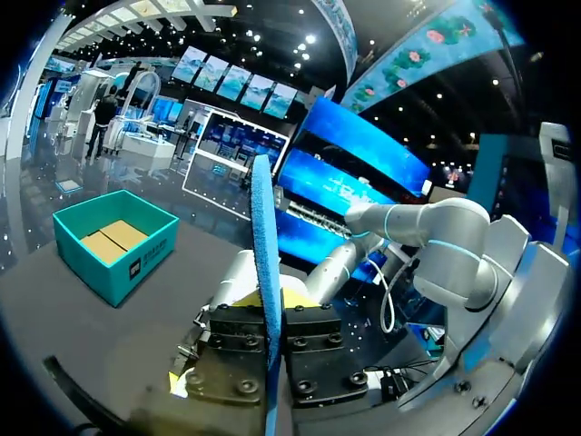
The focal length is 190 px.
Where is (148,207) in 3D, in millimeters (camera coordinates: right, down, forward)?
(-505, -37, 587)

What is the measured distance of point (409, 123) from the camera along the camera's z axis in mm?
4650

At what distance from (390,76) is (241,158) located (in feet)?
16.14

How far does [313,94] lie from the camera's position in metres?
5.42

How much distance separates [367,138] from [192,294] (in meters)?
2.20

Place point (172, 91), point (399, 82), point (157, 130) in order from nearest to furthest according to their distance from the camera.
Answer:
point (399, 82) < point (157, 130) < point (172, 91)

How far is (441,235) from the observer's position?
23.5 centimetres

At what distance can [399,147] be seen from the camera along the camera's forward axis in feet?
6.36

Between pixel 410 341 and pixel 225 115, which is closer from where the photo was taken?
pixel 410 341

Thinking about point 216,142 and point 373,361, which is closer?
point 373,361

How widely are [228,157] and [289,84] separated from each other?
3.30m

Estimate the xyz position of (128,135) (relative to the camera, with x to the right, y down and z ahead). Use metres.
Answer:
(-3.868, -2.028, 3.278)

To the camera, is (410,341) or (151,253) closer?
(151,253)

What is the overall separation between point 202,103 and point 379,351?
7.58 m

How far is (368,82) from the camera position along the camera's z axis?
3613 millimetres

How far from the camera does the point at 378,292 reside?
283.5 cm

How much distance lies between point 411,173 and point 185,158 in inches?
240.26

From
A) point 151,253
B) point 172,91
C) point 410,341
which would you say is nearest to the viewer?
point 151,253

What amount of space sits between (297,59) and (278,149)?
2994 millimetres

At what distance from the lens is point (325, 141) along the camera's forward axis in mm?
2022

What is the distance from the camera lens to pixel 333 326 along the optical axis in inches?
2.96

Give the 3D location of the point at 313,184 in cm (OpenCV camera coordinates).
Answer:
(34.9, -38.5, 223.7)

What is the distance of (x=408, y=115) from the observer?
432.9 cm
